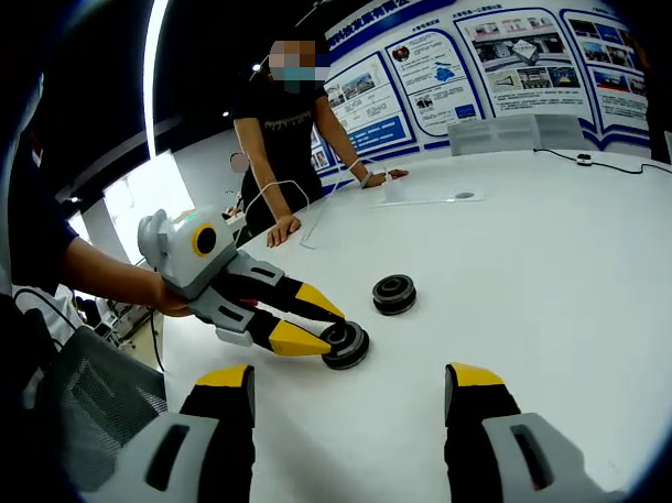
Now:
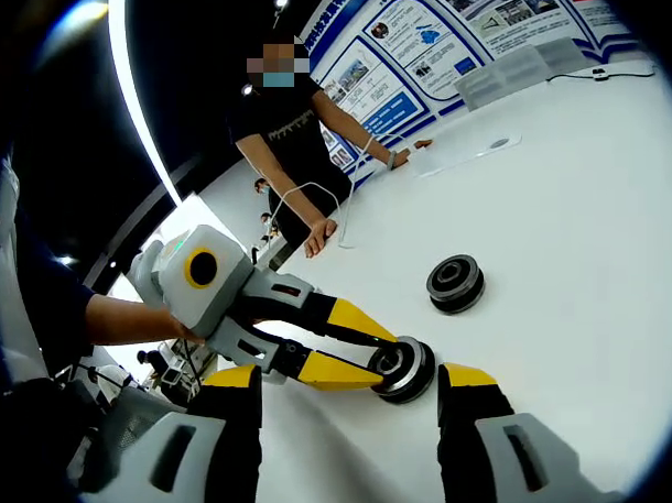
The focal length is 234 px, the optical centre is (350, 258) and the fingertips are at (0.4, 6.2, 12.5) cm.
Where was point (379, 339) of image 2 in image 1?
[334, 317]
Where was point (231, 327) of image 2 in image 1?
[213, 294]
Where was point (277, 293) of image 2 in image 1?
[255, 273]
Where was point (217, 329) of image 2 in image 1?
[201, 294]
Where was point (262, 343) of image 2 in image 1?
[240, 310]
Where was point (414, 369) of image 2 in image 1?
[353, 345]
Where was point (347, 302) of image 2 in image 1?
[311, 286]
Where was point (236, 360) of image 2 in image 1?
[215, 322]
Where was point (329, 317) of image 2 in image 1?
[297, 294]
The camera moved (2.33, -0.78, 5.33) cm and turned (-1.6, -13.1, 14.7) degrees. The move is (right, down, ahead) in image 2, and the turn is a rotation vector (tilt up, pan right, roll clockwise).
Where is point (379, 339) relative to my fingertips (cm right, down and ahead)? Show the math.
Match in image 1: (334, 317)
Lens distortion: too large to triangulate
Depth by eye ≈ 14.0 cm
Right of the camera ≈ 1.8 cm
Down from the camera ≈ 5.1 cm
Offset = (right, down, depth) - fingertips = (1.8, 5.1, 14.0) - (0.4, 6.2, 12.5) = (1.4, -1.1, 1.5) cm
Would closing now pinch that exact spot? maybe
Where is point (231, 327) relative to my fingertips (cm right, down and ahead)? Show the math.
Match in image 1: (213, 294)
Lens distortion: large, but it mostly cancels out here
Corrected for the turn = (213, 294) rotated by (1.6, 13.1, -14.7) degrees = (288, 308)
Disparity in x = 288 - 231 = 57 px
Pixels from centre = 288 - 350 = -62 px
Depth = (focal length * move right - pixels from centre * move ahead) / disparity = (234 * 2.33 - (-62) * 5.33) / 57 = (545.22 - (-330.46)) / 57 = 875.68 / 57 = 15.4 cm
Right of the camera ≈ -8.9 cm
Down from the camera ≈ 5.2 cm
Offset = (right, down, depth) - fingertips = (-8.9, 5.2, 15.4) - (0.4, 6.2, 12.5) = (-9.3, -1.0, 2.9) cm
Would closing now pinch that exact spot? no
